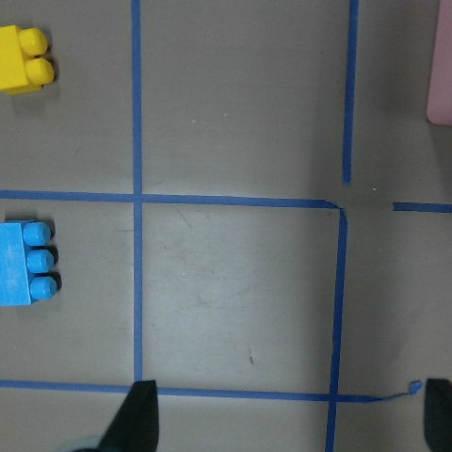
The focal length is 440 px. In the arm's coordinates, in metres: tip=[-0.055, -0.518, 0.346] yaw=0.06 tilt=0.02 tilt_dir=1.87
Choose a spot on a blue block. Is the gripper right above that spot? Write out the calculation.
Blue block: pixel (22, 263)
Going straight down, the gripper lands at: (274, 249)
Error right in the picture: about -0.283 m
Error up in the picture: about -0.005 m
Picture right, in the arm's axes = (cos(yaw), sin(yaw)) = (cos(0.06), sin(0.06)) = (0.998, 0.060)
Picture up, in the arm's axes = (-sin(yaw), cos(yaw)) = (-0.060, 0.998)
Move = error right * picture right + error up * picture up = -0.283 * (0.998, 0.060) + (-0.005) * (-0.060, 0.998) = (-0.282, -0.022) m
Goal = tip + move = (-0.055, -0.518) + (-0.282, -0.022) = (-0.337, -0.540) m
Distance to move = sqrt((-0.282)^2 + (-0.022)^2) = 0.283 m
Lined up (within 0.02 m)? 0.283 >= 0.02, so no
